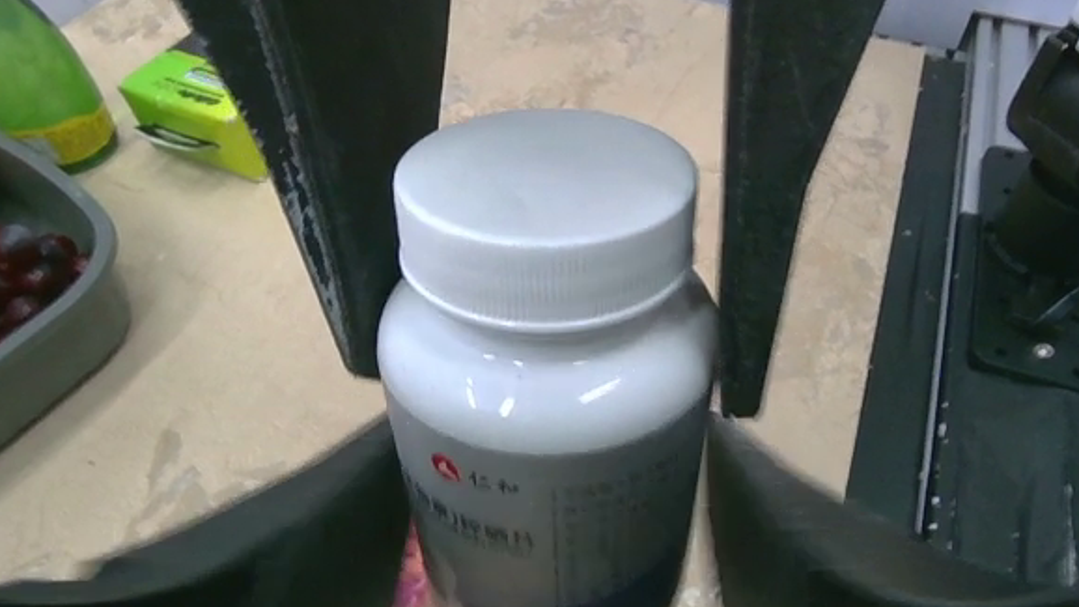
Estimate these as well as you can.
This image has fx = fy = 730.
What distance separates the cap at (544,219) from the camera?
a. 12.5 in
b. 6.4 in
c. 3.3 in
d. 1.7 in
c

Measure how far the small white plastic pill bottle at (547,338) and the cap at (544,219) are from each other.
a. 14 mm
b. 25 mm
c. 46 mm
a

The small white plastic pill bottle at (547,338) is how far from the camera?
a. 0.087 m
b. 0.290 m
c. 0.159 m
a

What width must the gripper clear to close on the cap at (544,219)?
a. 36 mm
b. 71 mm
a

